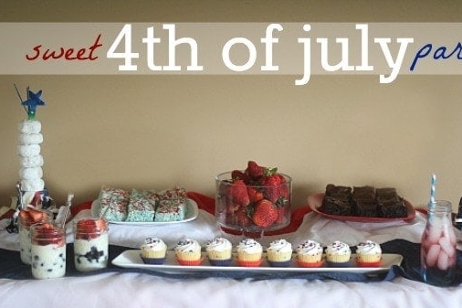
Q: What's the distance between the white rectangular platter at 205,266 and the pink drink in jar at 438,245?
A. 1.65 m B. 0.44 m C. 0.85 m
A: B
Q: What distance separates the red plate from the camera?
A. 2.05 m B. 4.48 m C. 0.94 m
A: A
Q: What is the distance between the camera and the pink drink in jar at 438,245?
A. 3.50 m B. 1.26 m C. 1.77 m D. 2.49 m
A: C
